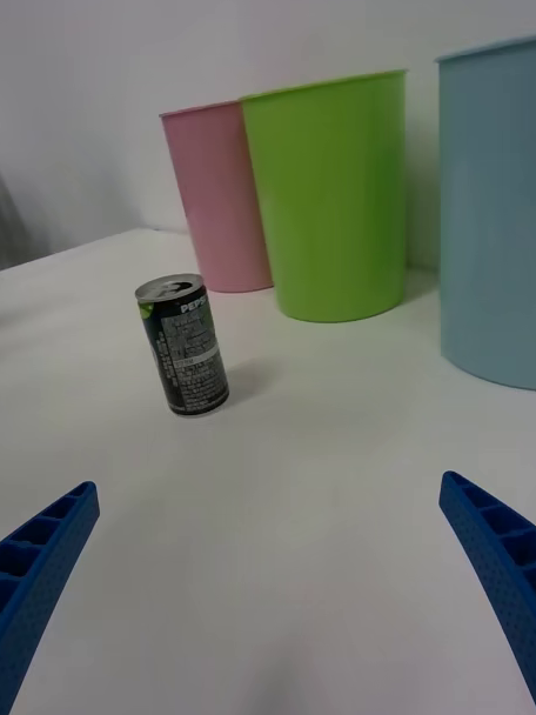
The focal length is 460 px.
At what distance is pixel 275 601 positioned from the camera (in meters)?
0.221

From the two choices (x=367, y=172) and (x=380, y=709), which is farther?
(x=367, y=172)

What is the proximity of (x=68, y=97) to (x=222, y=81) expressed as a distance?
23.15 inches

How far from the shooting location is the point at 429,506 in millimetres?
258

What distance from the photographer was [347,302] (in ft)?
1.561

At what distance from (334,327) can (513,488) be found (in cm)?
25.4

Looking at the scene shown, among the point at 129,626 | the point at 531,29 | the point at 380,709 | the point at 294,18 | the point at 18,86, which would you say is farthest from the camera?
the point at 18,86

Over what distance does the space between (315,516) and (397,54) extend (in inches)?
19.27

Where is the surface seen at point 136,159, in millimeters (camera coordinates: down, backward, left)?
(-425, -986, 281)

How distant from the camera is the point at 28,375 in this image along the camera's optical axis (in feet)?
1.597

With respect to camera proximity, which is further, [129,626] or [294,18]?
[294,18]

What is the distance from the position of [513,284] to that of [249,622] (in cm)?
26.5

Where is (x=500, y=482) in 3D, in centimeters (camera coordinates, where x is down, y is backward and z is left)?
(7.3, -26.5, -13.4)

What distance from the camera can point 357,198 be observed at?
429 mm

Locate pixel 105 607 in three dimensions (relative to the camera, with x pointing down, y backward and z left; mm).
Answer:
(127, -231, 83)

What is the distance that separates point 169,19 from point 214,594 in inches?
32.60

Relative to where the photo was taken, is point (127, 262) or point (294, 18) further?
point (127, 262)

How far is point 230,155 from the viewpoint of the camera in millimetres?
528

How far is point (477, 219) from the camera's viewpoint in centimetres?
31.2

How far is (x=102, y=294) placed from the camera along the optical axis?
0.698 metres

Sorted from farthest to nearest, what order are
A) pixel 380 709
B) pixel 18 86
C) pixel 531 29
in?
pixel 18 86
pixel 531 29
pixel 380 709

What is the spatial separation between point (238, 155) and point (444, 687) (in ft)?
1.680

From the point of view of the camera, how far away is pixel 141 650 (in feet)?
0.686
